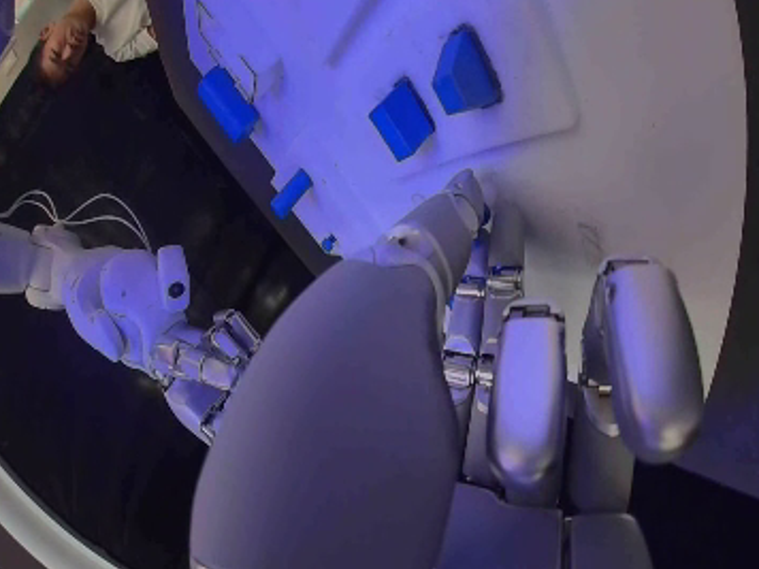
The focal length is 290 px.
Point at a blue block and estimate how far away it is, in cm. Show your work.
Location: (465, 79)
Edge pixels: (446, 43), (478, 108)
Apparent size = sqrt((478 - 446)**2 + (108 - 43)**2) = 72 px
Actual size ~ 2.0 cm
Distance = focal length * actual size / apparent size = 290 * 2.0 / 72 = 8.1 cm
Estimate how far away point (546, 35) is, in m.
0.063
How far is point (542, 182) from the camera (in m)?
0.102
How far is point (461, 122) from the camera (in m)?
0.100
